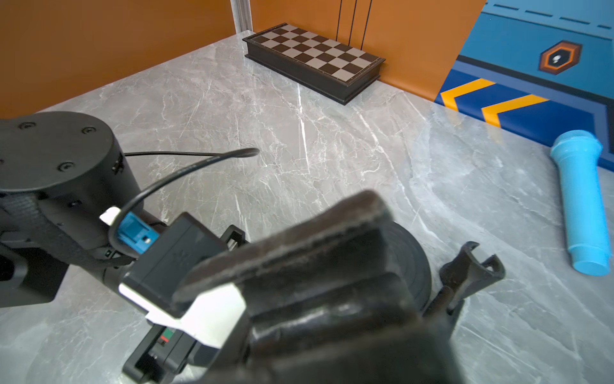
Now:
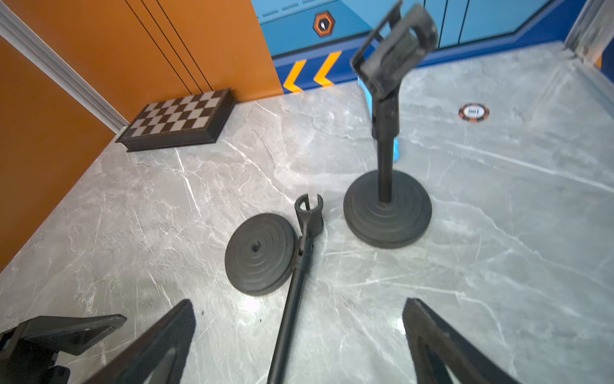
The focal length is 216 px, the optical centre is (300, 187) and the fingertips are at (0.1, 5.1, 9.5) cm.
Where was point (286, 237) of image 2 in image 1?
[424, 272]
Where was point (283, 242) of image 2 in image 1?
[420, 277]
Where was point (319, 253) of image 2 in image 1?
[457, 321]
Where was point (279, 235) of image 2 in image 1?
[415, 263]
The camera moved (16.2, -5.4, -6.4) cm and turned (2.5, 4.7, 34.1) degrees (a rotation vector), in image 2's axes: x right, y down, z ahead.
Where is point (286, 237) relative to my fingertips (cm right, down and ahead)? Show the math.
Same point in image 1: (424, 272)
Lens distortion: small
With the camera's turn undone = (424, 272) rotated by (-2.5, -4.7, -34.1) degrees = (431, 202)
Disparity in x = 431 - 286 = 145 px
Pixels from centre = 431 - 300 = 131 px
Depth = (focal length · move right - pixels from centre · move ahead) / disparity = (216 · 16.2 - 131 · (-6.4)) / 145 = (3499.2 - (-838.4)) / 145 = 4337.6 / 145 = 29.9 cm
Right of the camera ≈ -1.9 cm
Down from the camera ≈ 6.4 cm
Offset = (right, down, depth) - fingertips = (-1.9, 6.4, 29.9) - (0.1, 5.1, 9.5) = (-2.0, 1.3, 20.4) cm
Between the fingers? no
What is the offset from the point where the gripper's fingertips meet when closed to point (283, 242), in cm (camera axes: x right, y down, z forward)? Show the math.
Same point in image 1: (420, 277)
Lens distortion: small
With the camera's turn undone = (420, 277) rotated by (-2.5, -4.7, -34.1) degrees = (431, 208)
Disparity in x = 431 - 283 = 148 px
Pixels from centre = 431 - 300 = 131 px
Depth = (focal length · move right - pixels from centre · move ahead) / disparity = (216 · 16.2 - 131 · (-6.4)) / 148 = (3499.2 - (-838.4)) / 148 = 4337.6 / 148 = 29.3 cm
Right of the camera ≈ -2.3 cm
Down from the camera ≈ 7.0 cm
Offset = (right, down, depth) - fingertips = (-2.3, 7.0, 29.3) - (0.1, 5.1, 9.5) = (-2.4, 1.9, 19.8) cm
Between the fingers? no
